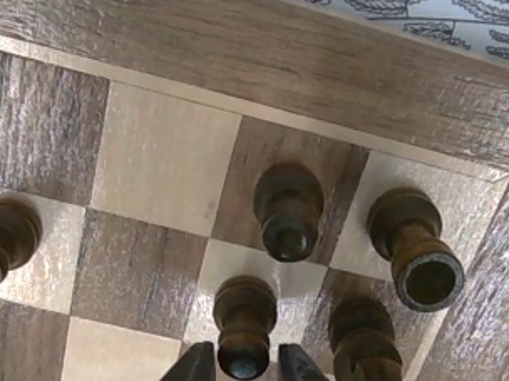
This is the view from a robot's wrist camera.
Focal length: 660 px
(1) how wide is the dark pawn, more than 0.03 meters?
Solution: no
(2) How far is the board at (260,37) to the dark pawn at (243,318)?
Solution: The direct distance between the board and the dark pawn works out to 0.06 meters.
